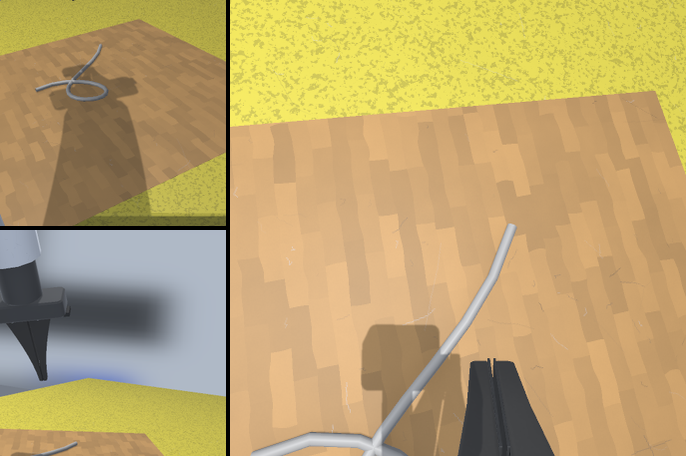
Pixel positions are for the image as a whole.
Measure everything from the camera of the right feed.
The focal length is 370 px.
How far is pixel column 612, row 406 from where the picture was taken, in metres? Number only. 0.229
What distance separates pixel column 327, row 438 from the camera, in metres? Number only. 0.191
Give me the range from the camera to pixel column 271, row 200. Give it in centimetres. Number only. 22.2
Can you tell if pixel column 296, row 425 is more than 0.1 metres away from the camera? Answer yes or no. Yes
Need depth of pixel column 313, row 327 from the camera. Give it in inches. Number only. 8.2
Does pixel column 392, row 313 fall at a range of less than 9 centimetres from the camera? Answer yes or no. No
